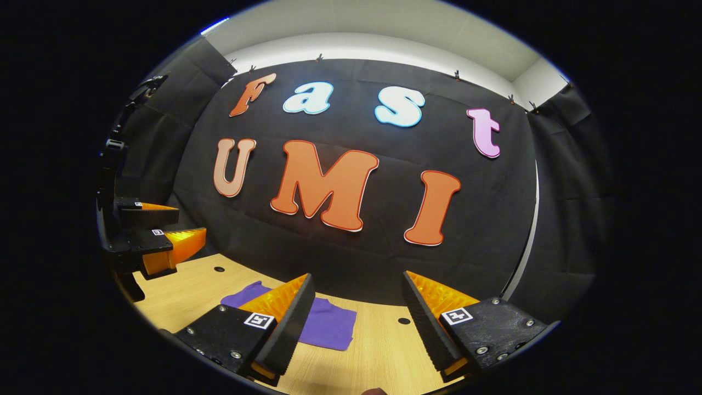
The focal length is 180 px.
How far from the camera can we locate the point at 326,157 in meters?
0.238

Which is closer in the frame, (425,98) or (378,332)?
(378,332)

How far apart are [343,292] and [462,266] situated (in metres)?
0.214

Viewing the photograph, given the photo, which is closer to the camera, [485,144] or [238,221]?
[485,144]

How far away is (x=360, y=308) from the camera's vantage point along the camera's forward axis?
25.5 cm

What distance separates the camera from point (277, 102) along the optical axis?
264 mm

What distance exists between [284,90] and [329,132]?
0.171 metres

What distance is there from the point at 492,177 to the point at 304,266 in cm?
35.5

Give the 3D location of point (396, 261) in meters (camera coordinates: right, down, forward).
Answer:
(0.068, 0.104, 0.251)

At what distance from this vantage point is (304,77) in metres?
0.268

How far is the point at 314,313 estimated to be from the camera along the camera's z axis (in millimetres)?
213

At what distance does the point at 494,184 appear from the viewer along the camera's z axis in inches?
8.73

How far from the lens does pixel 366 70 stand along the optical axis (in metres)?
0.257

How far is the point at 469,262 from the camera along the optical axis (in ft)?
0.800

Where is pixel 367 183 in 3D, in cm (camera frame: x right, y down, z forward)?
(1.9, -2.8, 23.5)

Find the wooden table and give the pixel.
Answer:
(373, 351)

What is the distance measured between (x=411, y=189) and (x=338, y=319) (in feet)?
0.801

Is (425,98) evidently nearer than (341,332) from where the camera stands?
No
